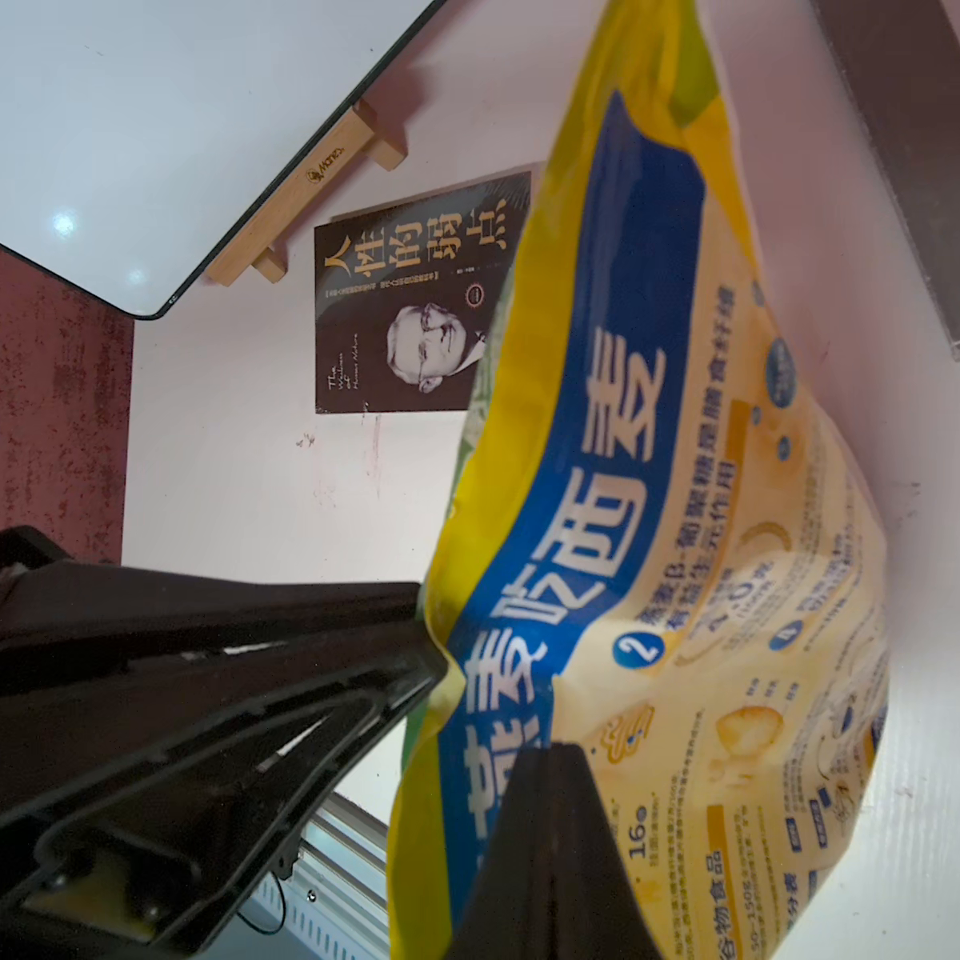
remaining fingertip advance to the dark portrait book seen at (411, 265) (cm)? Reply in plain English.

Measured along the approach axis, the fingertips are short of the dark portrait book seen at (411, 265) by 36.0 centimetres.

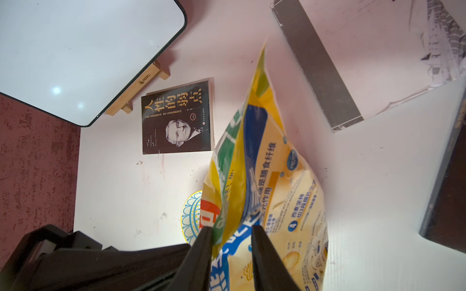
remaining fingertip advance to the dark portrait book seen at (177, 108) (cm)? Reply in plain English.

Measured along the approach axis, the fingertips are short of the dark portrait book seen at (177, 108) by 32.2 centimetres.

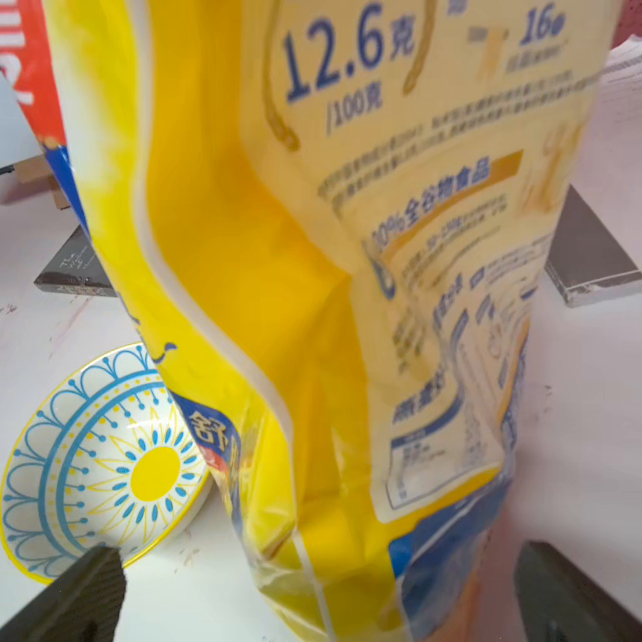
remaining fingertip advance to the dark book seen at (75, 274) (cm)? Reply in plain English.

Measured along the approach axis, the fingertips are short of the dark book seen at (75, 274) by 30.0 centimetres.

